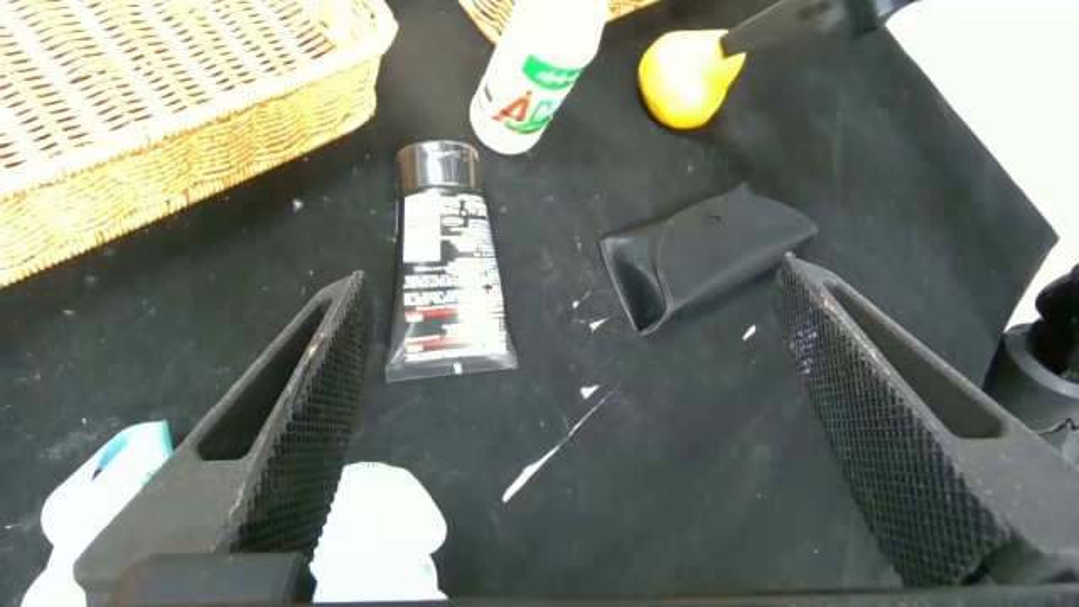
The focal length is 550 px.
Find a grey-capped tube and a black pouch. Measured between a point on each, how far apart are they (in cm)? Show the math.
Grey-capped tube: at (447, 262), depth ≈ 29.7 cm
Black pouch: at (708, 253), depth ≈ 37.5 cm
Offset across the image ≈ 16.8 cm
Depth offset = 37.5 − 29.7 = 7.8 cm
Straight-line distance = √(offset across the image² + depth offset²) = √(16.8² + 7.8²) = 18.5 cm
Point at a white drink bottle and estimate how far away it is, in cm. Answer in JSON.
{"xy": [536, 76], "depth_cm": 30.8}
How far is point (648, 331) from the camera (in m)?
0.363
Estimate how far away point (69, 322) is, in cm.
24.7
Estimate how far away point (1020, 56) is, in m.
0.596
